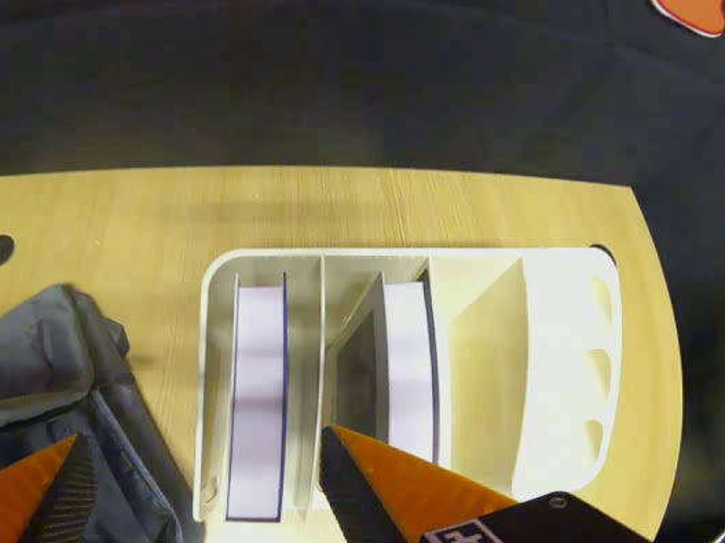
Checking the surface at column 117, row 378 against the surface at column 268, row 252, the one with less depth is the surface at column 268, row 252.
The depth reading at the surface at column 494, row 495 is 10.2 cm.
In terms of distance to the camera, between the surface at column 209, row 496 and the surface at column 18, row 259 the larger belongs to the surface at column 18, row 259.
